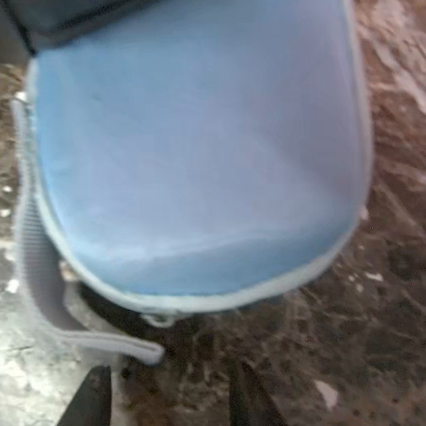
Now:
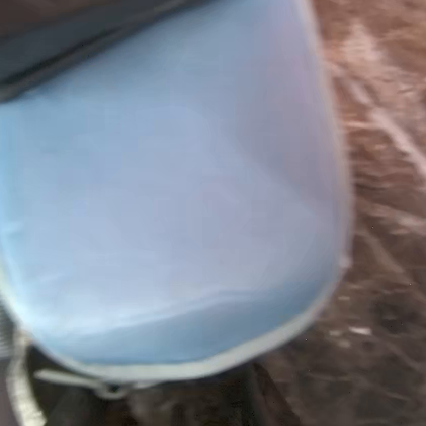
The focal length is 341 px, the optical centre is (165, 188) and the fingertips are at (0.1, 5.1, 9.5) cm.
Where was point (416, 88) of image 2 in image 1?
out of view
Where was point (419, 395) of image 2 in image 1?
[425, 335]
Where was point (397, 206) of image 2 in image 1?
[415, 165]
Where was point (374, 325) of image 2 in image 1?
[387, 272]
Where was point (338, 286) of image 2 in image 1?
[356, 236]
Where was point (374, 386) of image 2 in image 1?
[385, 325]
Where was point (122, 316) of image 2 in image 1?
[160, 247]
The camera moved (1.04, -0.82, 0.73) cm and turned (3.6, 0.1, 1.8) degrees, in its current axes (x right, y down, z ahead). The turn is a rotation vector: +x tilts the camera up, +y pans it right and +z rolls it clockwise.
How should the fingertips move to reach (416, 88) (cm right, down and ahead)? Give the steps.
Match in image 1: out of view, so can't triangulate
Depth by eye ≈ 11.5 cm
Right of the camera ≈ 8.5 cm
Down from the camera ≈ -3.2 cm
From the fingertips = (right, down, depth) - fingertips = (8.5, -3.2, 11.5) - (0.1, 5.1, 9.5) = (8.4, -8.3, 2.0) cm
Is that point where the fingertips would close? no
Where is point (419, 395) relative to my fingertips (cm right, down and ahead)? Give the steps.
Match in image 1: (425, 335)
Lens distortion: small
Without the rotation = (425, 335) rotated by (-3.6, -0.1, -1.8) degrees = (437, 352)
Disparity in y = 352 - 395 = -43 px
Pixels from centre = 352 - 188 = 164 px
Depth = (focal length * move down - pixels from centre * move ahead) / disparity = (341 * (-0.82) - 164 * 0.73) / (-43) = (-279.62 - 119.72) / (-43) = -399.34 / (-43) = 9.3 cm
Right of the camera ≈ 7.0 cm
Down from the camera ≈ 5.3 cm
From the fingertips = (right, down, depth) - fingertips = (7.0, 5.3, 9.3) - (0.1, 5.1, 9.5) = (6.9, 0.2, -0.2) cm
Is that point where the fingertips would close? no
